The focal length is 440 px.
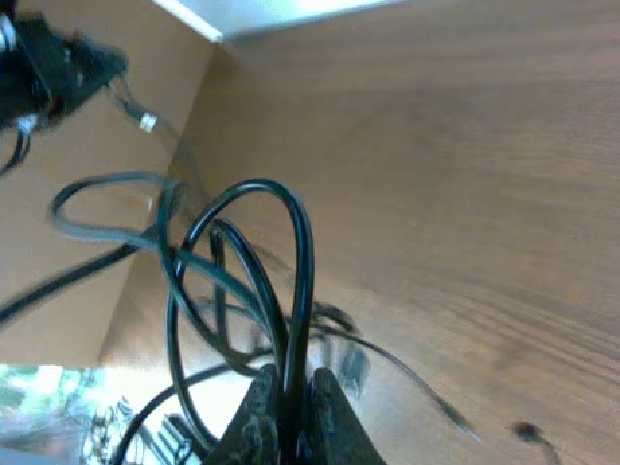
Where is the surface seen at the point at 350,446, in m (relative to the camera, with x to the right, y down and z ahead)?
(0.006, 0.030, 0.061)

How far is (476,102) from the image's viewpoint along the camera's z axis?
20.12 inches

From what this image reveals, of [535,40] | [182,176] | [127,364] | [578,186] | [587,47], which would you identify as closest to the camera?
[578,186]

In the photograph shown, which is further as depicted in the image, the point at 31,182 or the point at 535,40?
the point at 31,182

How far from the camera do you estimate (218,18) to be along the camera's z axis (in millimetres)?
940

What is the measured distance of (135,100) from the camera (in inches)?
36.57

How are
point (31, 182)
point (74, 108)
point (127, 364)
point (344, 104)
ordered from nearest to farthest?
point (74, 108) → point (344, 104) → point (31, 182) → point (127, 364)

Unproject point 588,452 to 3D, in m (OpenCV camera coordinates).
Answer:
(0.225, 0.178, 0.354)

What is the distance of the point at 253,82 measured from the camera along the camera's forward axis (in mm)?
863

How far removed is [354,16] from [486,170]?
38.3 centimetres

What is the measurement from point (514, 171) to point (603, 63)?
0.425 ft

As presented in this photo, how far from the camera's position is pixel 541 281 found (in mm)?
412

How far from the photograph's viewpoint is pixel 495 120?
19.20 inches

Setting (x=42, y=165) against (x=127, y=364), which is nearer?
(x=42, y=165)

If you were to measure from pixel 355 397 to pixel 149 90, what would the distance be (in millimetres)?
779

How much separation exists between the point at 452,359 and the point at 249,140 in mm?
539

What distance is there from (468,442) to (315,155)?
0.44 metres

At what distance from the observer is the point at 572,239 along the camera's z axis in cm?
40.4

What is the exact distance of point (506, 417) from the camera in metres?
0.40

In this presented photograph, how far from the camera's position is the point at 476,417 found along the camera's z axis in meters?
0.42

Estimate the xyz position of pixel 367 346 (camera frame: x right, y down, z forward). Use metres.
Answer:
(0.068, 0.135, 0.520)

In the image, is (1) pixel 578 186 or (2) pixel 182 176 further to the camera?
(2) pixel 182 176

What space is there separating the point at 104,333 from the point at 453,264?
83.0cm
